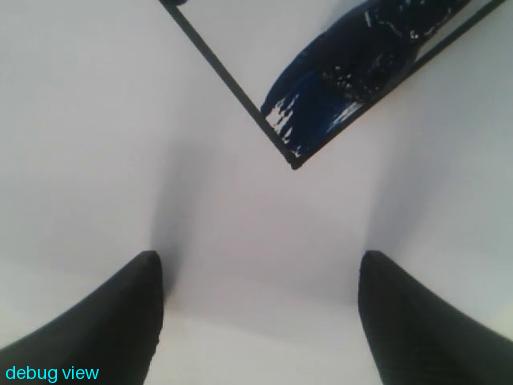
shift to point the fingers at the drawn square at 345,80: right 2.5cm, up 5.7cm
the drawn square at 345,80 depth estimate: 11.7cm
